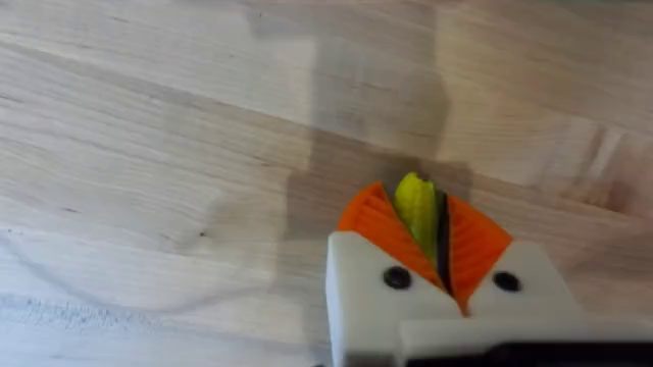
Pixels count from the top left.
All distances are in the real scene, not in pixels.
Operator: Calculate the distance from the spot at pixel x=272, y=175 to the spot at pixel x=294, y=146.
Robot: 20 mm
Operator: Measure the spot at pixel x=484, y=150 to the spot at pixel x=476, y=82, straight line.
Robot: 39 mm
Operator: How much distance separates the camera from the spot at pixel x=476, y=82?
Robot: 193 mm
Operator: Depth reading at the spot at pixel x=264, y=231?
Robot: 213 mm
